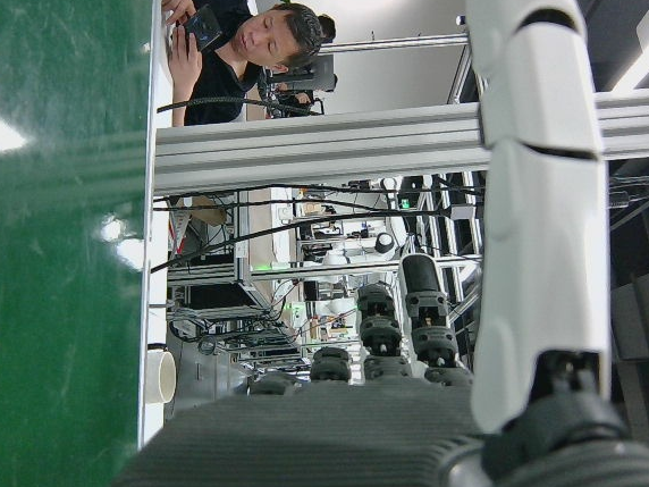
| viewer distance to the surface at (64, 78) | 24.5cm |
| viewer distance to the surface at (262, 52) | 145.7cm |
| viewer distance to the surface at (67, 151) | 24.3cm |
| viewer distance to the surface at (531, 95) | 7.3cm |
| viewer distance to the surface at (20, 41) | 21.1cm |
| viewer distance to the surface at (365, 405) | 8.9cm |
